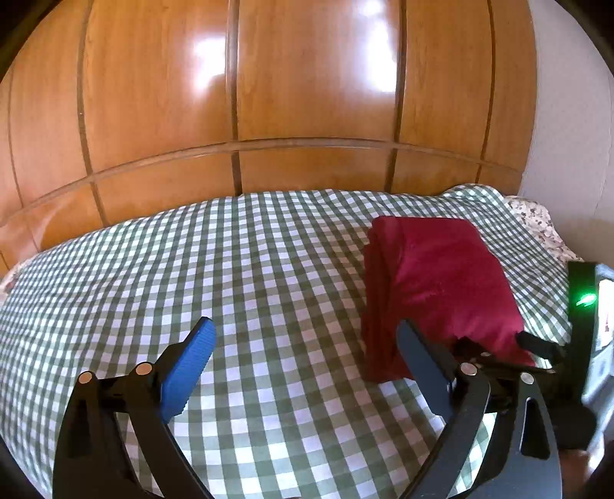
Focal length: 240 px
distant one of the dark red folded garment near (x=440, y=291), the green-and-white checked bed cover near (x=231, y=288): The green-and-white checked bed cover.
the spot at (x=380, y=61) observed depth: 14.8 inches.
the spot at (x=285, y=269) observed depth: 13.4 inches.
